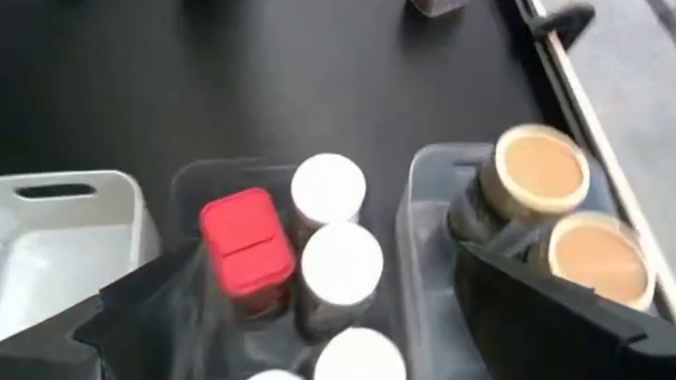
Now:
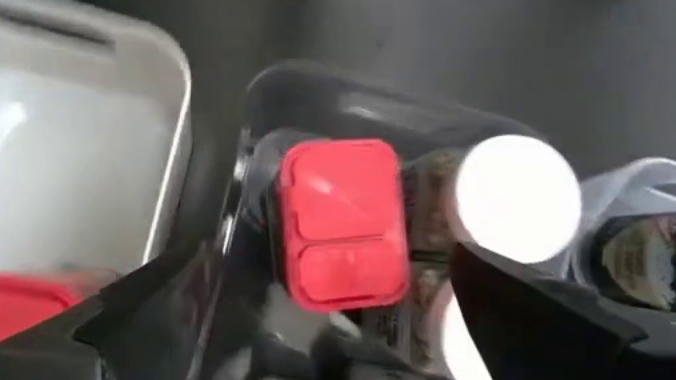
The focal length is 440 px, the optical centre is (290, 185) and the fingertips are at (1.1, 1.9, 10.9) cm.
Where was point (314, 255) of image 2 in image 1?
[230, 261]
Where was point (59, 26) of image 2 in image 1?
[60, 189]
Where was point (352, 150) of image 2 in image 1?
[239, 197]
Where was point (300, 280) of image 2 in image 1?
[226, 279]
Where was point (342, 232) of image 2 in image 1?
[244, 243]
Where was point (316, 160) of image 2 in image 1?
[219, 209]
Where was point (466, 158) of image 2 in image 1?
[294, 176]
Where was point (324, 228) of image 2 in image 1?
[233, 244]
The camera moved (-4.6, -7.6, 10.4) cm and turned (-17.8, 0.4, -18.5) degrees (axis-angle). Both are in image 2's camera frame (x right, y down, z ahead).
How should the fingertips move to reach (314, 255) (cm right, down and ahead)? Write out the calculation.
In image 1: (230, 261)
Lens distortion: small
With the camera's turn undone = (230, 261) rotated by (17.8, -0.4, 18.5) degrees = (228, 102)
Disparity in y = 102 - 255 = -153 px
Pixels from centre = 102 - 185 = -83 px
Depth = (focal length × move down - pixels from centre × move ahead) / disparity = (440 × (-7.6) - (-83) × 10.4) / (-153) = (-3344 - (-863.2)) / (-153) = -2480.8 / (-153) = 16.2 cm
Right of the camera = (x - centre x) × depth / focal length = (314 - 290) × 16.2 / 440 = 0.9 cm
Down from the camera = (y - centre y) × depth / focal length = (255 - 185) × 16.2 / 440 = 2.6 cm
From the fingertips = (right, down, depth) - fingertips = (0.9, 2.6, 16.2) - (1.1, 1.9, 10.9) = (-0.2, 0.7, 5.3) cm
If I closed now, would that point be between the fingertips? no
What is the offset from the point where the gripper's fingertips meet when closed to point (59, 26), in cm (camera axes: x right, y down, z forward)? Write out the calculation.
In image 1: (60, 189)
Lens distortion: small
With the camera's turn undone = (60, 189) rotated by (17.8, -0.4, 18.5) degrees = (73, -32)
Disparity in y = -32 - 26 = -58 px
Pixels from centre = -32 - 185 = -217 px
Depth = (focal length × move down - pixels from centre × move ahead) / disparity = (440 × (-7.6) - (-217) × 10.4) / (-58) = (-3344 - (-2256.8)) / (-58) = -1087.2 / (-58) = 18.7 cm
Right of the camera ≈ -10.0 cm
Down from the camera ≈ -6.8 cm
From the fingertips = (right, down, depth) - fingertips = (-10.0, -6.8, 18.7) - (1.1, 1.9, 10.9) = (-11.1, -8.7, 7.8) cm
If I closed now, would that point be between the fingertips? no
